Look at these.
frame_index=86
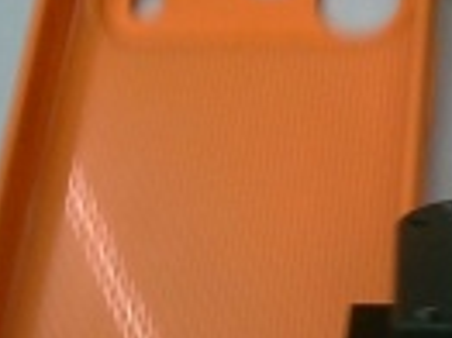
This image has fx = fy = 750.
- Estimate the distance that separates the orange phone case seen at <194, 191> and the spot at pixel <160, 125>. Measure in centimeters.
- Approximately 1.5 cm.
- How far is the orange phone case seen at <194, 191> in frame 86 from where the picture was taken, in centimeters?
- Approximately 14.4 cm.
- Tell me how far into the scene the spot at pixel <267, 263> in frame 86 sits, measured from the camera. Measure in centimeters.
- Approximately 13.4 cm.
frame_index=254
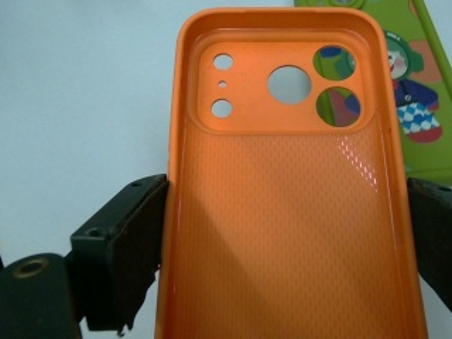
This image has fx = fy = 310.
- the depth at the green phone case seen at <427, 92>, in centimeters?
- Approximately 15.3 cm.
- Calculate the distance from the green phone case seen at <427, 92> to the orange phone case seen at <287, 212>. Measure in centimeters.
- Approximately 12.1 cm.
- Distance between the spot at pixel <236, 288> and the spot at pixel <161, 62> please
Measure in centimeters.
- Approximately 15.9 cm.
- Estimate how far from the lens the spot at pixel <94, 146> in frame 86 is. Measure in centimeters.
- Approximately 15.5 cm.
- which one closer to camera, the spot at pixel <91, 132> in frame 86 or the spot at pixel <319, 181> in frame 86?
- The spot at pixel <319, 181> in frame 86.
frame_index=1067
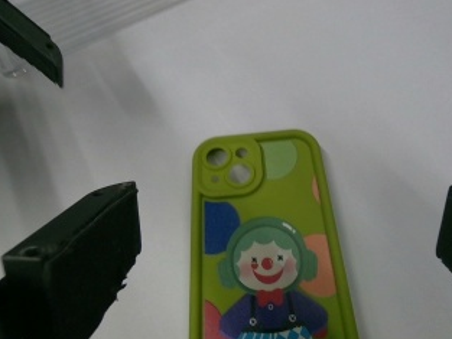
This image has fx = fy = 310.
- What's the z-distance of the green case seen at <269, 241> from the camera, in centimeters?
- Approximately 15.7 cm.
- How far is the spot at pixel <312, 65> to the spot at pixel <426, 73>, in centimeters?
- Approximately 7.8 cm.
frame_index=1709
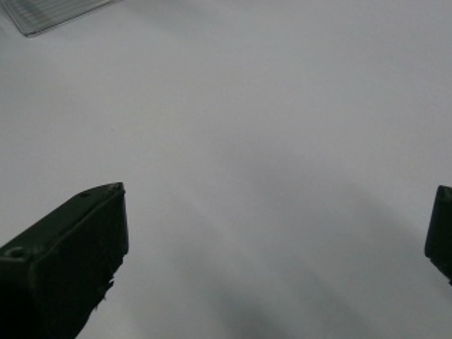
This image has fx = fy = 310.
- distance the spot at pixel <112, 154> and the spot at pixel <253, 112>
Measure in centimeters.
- Approximately 9.1 cm.
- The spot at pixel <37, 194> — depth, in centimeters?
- Approximately 17.7 cm.
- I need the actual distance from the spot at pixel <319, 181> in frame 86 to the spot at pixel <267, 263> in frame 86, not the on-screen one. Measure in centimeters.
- Approximately 1.7 cm.
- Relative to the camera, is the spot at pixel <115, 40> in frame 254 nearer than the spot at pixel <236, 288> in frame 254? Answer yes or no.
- No.
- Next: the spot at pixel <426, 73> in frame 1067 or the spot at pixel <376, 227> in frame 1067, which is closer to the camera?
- The spot at pixel <376, 227> in frame 1067.
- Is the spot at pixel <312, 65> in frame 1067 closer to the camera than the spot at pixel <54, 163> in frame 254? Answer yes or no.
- No.
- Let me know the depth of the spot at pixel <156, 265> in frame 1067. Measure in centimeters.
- Approximately 17.2 cm.
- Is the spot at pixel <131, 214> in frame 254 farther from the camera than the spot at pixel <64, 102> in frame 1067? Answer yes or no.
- No.
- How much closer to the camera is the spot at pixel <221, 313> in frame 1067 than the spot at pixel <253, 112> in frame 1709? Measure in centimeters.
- 5.1 cm.
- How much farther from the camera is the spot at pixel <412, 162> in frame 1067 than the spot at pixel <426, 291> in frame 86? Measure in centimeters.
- 9.8 cm.
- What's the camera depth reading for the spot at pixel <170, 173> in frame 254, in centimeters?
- Approximately 8.9 cm.
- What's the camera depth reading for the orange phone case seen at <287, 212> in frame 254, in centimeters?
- Approximately 8.9 cm.
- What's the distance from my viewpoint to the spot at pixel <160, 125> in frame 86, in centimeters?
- Approximately 15.1 cm.
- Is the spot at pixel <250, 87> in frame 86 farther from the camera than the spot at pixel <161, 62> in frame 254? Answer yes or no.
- No.
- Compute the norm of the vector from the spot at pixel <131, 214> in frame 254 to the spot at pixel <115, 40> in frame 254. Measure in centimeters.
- Approximately 18.0 cm.
